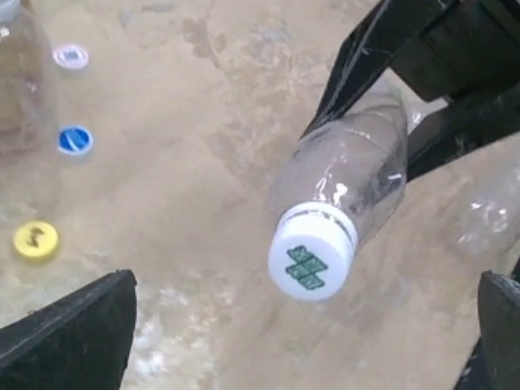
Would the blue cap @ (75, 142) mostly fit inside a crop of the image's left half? Yes
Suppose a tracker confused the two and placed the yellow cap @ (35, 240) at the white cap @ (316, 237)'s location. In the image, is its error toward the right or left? Right
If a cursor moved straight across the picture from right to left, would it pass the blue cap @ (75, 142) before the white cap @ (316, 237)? No
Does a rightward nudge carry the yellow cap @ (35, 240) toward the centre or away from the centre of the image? Toward the centre
